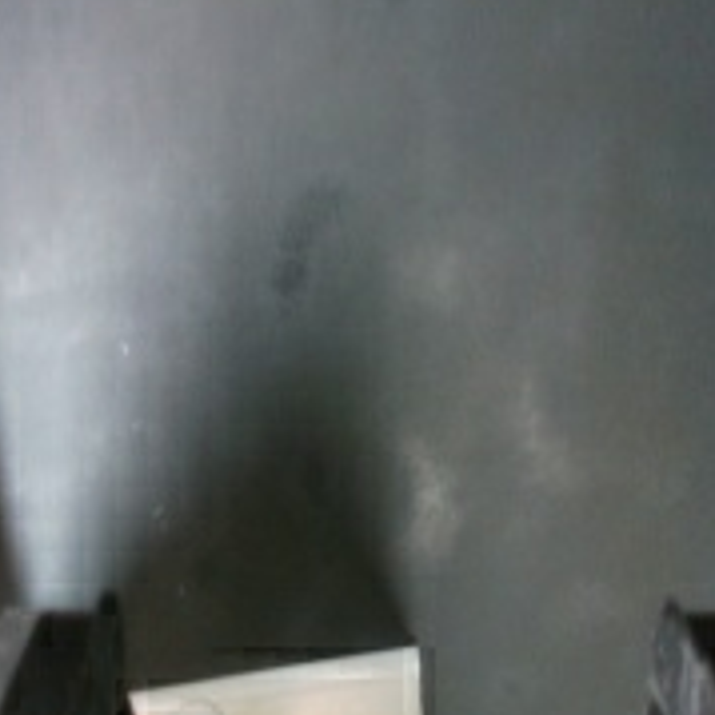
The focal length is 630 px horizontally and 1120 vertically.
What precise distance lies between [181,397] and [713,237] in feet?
0.414

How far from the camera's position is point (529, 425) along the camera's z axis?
16.0 centimetres

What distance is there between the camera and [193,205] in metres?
0.137

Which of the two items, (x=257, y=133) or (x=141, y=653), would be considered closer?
(x=257, y=133)

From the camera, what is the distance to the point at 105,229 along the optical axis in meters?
0.138

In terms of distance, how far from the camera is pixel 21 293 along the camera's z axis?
14.1cm

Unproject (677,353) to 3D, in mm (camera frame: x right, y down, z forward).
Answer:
(78, -1, 156)

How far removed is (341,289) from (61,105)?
0.063m

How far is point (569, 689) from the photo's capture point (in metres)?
0.189

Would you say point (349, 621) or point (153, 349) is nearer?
point (153, 349)

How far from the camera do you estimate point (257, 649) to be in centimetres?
17.8

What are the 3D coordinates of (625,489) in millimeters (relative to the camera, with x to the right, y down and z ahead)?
(70, 19, 168)

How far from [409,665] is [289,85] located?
0.326 ft

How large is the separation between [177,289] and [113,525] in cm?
4.4

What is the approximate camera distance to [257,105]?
0.132 m

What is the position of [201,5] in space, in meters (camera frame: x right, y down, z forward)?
(-0.031, -0.040, 0.125)

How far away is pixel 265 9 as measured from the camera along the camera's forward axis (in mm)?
126

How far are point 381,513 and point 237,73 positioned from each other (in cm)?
7.4

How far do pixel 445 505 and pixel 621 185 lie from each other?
6.1 centimetres

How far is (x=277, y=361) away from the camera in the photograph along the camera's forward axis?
15.1 cm
